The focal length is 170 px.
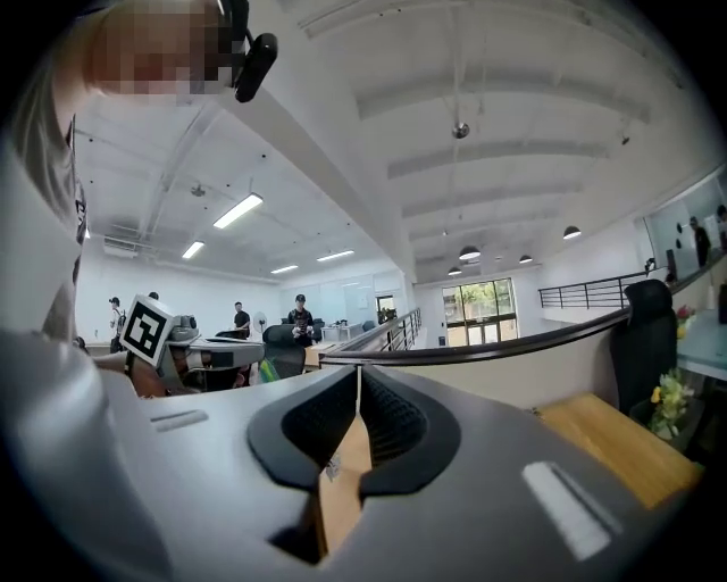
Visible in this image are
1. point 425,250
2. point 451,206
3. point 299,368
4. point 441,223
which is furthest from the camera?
point 425,250

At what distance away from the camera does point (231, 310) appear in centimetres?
516.8

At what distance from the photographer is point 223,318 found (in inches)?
192.57

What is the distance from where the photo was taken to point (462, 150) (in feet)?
7.74

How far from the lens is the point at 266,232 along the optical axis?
455.7 cm

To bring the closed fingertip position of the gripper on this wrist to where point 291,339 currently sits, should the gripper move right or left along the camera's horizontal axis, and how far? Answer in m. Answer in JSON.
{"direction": "left", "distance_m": 0.555}

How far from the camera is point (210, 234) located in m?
3.93

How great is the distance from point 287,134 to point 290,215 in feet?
12.10

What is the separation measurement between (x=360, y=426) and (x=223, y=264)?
6.67 meters

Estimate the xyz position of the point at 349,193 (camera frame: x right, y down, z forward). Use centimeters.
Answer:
(-10.7, -74.5, 131.9)

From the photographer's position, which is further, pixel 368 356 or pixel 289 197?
pixel 289 197

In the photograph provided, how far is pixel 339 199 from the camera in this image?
1371 mm

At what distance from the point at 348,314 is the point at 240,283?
164.96 inches

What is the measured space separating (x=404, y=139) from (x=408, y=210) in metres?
2.16

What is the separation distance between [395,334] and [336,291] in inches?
155.75

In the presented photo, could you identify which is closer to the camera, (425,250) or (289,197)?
(289,197)

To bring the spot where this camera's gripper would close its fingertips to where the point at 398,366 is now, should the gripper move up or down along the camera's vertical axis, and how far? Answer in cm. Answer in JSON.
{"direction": "down", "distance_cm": 29.4}

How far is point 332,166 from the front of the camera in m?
1.00

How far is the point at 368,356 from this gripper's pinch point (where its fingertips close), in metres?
0.76

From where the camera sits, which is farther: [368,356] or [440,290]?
[440,290]

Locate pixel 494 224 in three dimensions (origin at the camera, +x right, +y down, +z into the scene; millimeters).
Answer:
(4259, -1919, 4558)

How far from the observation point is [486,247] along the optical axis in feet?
19.99

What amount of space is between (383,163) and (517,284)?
7244 millimetres

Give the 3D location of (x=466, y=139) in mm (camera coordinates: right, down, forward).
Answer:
(1759, -2452, 2115)

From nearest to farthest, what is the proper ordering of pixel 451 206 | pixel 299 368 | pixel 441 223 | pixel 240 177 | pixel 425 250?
pixel 299 368 < pixel 240 177 < pixel 451 206 < pixel 441 223 < pixel 425 250

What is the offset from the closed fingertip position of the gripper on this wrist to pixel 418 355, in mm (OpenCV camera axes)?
(258, 265, 608)

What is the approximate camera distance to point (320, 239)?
18.233 ft
